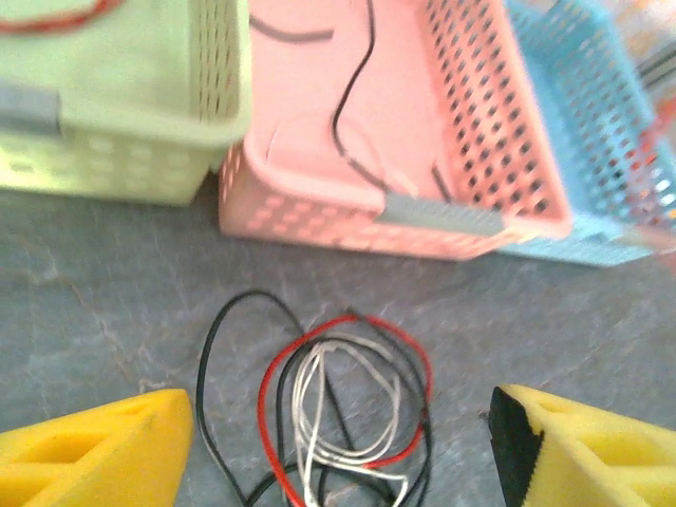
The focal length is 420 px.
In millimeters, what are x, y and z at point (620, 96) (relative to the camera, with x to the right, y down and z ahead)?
(301, -165, 431)

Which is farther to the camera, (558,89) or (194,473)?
(558,89)

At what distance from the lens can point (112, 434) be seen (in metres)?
0.07

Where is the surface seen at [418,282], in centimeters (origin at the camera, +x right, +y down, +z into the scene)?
(6.1, 2.0, 29.5)

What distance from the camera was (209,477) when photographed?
0.19 meters

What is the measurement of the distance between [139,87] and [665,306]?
554mm

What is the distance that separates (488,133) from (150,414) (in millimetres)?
309

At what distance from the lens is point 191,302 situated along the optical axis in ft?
0.70

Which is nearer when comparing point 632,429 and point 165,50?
point 632,429

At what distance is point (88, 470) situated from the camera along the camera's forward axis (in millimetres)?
60

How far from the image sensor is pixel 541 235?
24.1cm

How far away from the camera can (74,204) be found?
8.03 inches

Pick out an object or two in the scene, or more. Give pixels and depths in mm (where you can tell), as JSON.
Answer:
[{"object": "tabletop", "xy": [94, 306], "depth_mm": 193}, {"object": "pink basket", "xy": [317, 218], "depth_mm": 215}, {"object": "tangled cables", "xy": [342, 407]}]

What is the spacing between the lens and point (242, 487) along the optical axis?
19.6 cm

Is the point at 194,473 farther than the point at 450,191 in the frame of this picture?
No

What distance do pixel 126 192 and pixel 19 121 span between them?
2.96 inches

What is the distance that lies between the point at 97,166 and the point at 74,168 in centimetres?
1.0

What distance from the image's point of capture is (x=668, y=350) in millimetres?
428
